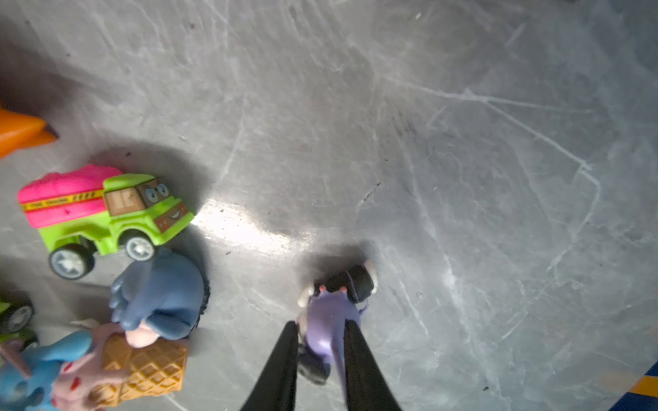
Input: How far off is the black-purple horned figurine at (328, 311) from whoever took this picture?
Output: roughly 113 millimetres
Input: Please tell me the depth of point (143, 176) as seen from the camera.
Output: roughly 97 millimetres
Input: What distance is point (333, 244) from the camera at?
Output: roughly 136 millimetres
